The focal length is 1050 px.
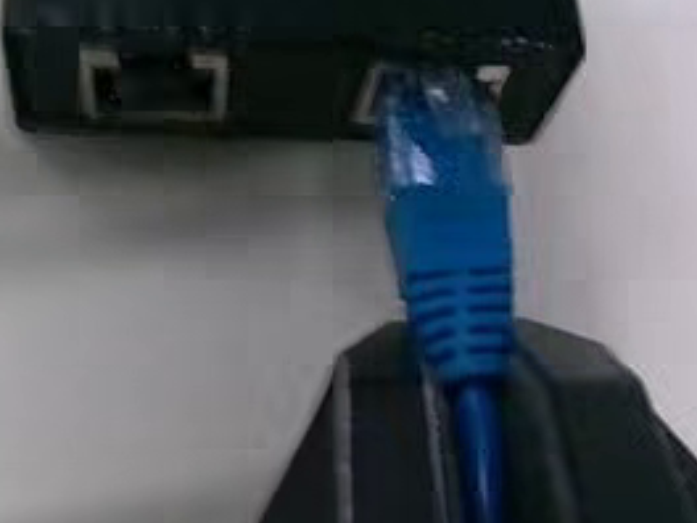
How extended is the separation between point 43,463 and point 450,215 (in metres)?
0.044

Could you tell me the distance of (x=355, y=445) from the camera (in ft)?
0.236

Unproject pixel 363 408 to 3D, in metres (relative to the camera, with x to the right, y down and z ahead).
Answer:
(0.001, 0.011, 0.076)

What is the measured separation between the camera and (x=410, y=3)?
0.102m

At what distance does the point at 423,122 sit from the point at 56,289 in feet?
0.130

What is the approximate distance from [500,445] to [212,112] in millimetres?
47

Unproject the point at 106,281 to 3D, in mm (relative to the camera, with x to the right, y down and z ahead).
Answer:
(-25, 2, 105)

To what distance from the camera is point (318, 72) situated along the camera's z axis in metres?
0.103

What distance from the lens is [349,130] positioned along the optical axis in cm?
11.2

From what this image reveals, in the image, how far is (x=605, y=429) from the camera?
0.237 feet

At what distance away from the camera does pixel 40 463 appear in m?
0.096

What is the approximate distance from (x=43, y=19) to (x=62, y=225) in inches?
0.89

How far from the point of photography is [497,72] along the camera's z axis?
107 mm

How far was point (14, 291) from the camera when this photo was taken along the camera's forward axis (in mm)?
101

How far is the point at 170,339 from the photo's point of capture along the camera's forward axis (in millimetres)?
106

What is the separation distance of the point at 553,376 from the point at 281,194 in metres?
0.050

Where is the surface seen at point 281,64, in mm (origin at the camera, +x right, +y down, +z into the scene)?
(-6, -19, 101)
